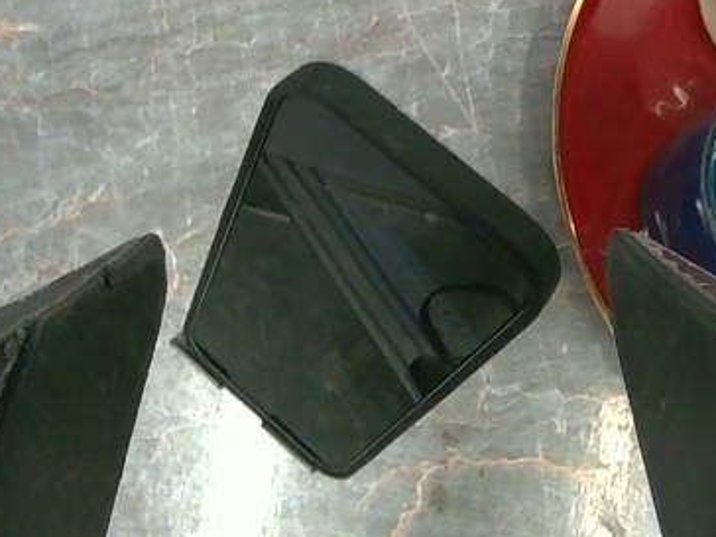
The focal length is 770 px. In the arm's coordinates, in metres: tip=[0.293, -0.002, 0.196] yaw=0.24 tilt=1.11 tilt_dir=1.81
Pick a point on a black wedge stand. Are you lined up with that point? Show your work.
Black wedge stand: pixel (362, 270)
Going straight down, the gripper lands at: (383, 264)
Error right in the picture ≈ -0.005 m
Error up in the picture ≈ -0.001 m
Picture right, in the arm's axes = (cos(yaw), sin(yaw)) = (cos(0.24), sin(0.24)) = (0.971, 0.238)
Picture up, in the arm's axes = (-sin(yaw), cos(yaw)) = (-0.238, 0.971)
Move = error right × picture right + error up × picture up = -0.005 × (0.971, 0.238) + (-0.001) × (-0.238, 0.971) = (-0.005, -0.002) m
Target = tip + move = (0.293, -0.002) + (-0.005, -0.002) = (0.288, -0.004) m
Distance to move = √((-0.005)² + (-0.002)²) = 0.005 m
Lined up (within 0.02 m)? 0.005 < 0.02, so yes
